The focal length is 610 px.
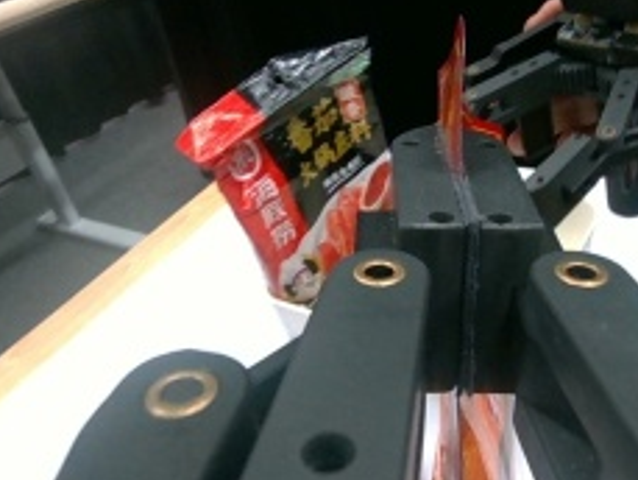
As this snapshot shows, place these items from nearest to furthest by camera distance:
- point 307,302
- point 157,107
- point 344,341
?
point 344,341 < point 307,302 < point 157,107

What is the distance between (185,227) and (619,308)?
65.5 cm

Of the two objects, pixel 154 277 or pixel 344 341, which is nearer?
pixel 344 341

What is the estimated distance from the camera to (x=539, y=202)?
20.6 cm

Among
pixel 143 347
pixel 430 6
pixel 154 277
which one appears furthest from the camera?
pixel 430 6

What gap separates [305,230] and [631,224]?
301 mm

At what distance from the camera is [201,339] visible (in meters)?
0.523

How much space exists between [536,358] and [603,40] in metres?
0.221

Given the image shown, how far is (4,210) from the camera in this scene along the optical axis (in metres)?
2.275

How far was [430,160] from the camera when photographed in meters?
0.108

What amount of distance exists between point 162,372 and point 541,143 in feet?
0.893

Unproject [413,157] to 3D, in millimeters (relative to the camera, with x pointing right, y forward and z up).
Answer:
(18, 111, 15)

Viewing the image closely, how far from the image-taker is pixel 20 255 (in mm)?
2008

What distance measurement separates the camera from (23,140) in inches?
72.73

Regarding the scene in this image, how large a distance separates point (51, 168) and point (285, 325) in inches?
64.91

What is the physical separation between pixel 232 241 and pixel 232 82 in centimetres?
110.1

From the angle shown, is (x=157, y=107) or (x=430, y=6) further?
(x=157, y=107)

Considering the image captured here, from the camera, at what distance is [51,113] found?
239.9cm

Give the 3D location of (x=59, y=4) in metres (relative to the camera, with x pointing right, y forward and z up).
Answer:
(-0.544, 1.331, 0.501)

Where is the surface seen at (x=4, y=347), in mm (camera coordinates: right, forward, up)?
(-785, 1654, -268)

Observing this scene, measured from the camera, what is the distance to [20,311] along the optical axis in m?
1.764

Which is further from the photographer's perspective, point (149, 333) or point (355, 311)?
point (149, 333)

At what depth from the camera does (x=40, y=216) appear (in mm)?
2179
